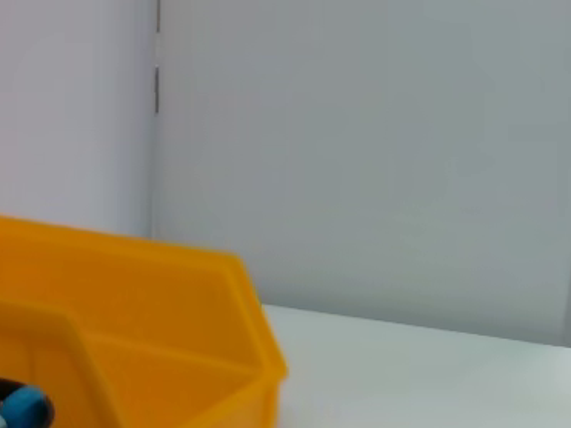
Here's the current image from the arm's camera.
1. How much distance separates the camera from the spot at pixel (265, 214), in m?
From the lens, the spot at pixel (265, 214) is about 0.89 m away.
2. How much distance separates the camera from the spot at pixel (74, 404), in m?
From the lens, the spot at pixel (74, 404) is about 0.41 m away.
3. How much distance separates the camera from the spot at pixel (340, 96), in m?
From the lens, the spot at pixel (340, 96) is about 0.84 m away.
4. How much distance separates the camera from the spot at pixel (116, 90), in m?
From the lens, the spot at pixel (116, 90) is about 0.83 m away.
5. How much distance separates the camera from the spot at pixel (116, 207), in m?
From the lens, the spot at pixel (116, 207) is about 0.85 m away.
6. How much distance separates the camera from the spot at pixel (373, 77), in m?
From the lens, the spot at pixel (373, 77) is about 0.83 m away.
